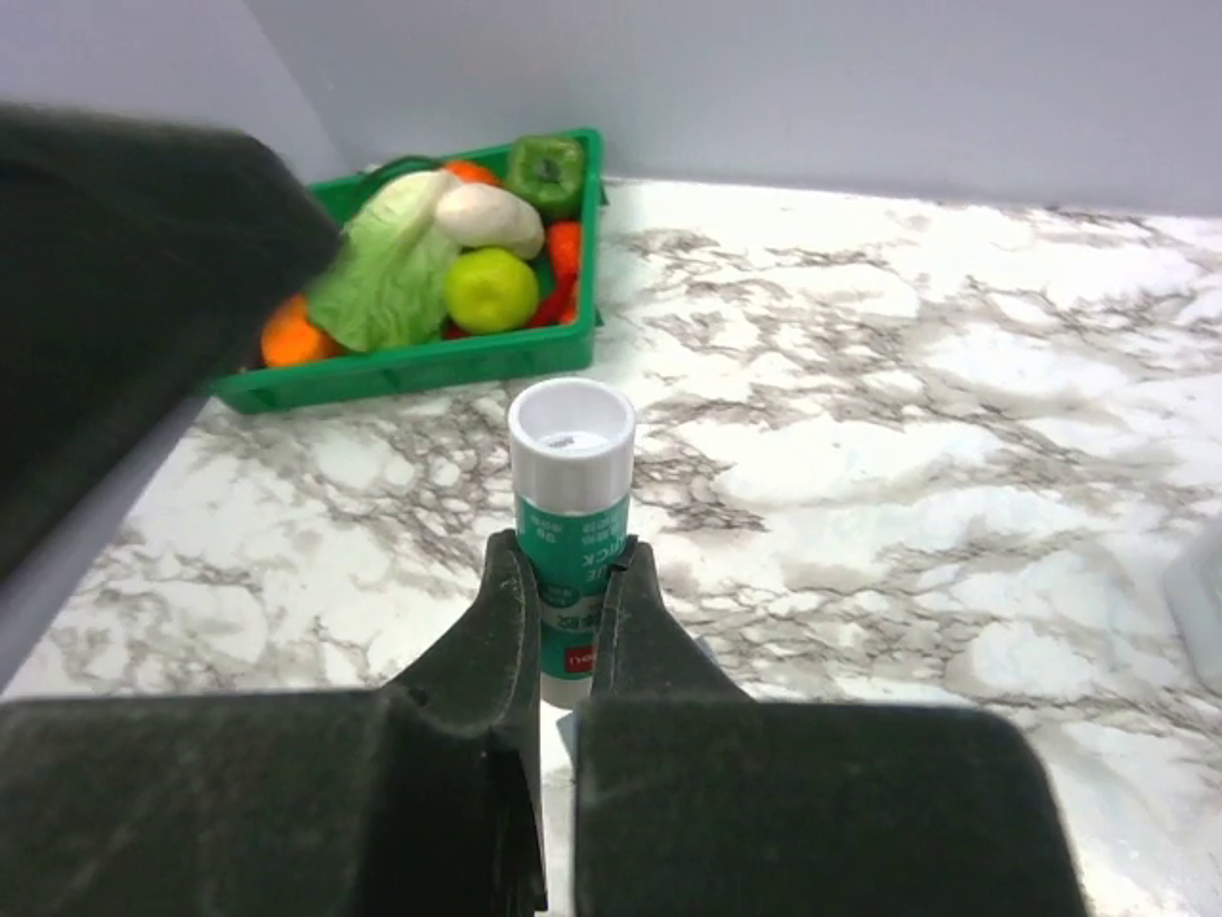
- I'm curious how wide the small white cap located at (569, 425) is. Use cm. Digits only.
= 1.8
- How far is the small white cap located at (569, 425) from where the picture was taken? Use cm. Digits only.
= 11.7
